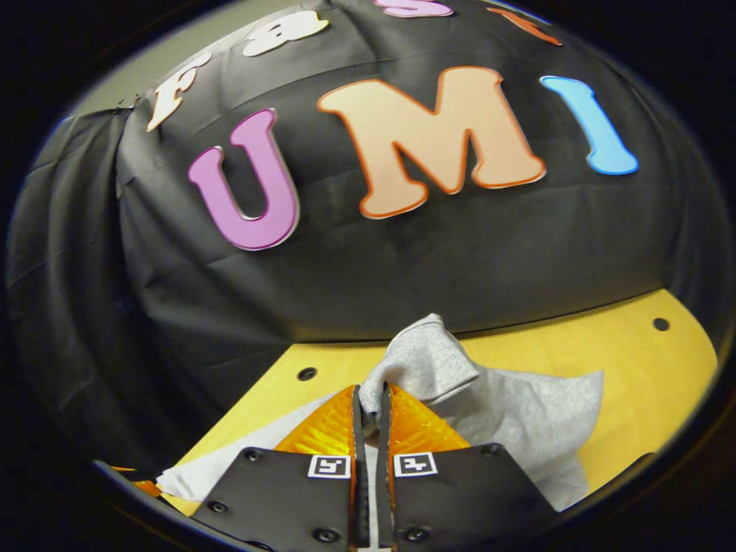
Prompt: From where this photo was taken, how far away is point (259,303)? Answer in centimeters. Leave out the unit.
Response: 57.1

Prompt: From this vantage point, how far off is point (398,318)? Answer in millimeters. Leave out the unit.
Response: 534

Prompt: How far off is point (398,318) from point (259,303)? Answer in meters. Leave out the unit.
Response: 0.341

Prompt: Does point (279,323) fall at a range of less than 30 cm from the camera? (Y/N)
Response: N

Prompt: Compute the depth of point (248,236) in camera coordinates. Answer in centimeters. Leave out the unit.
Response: 46.5

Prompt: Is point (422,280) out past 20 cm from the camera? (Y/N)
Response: Y

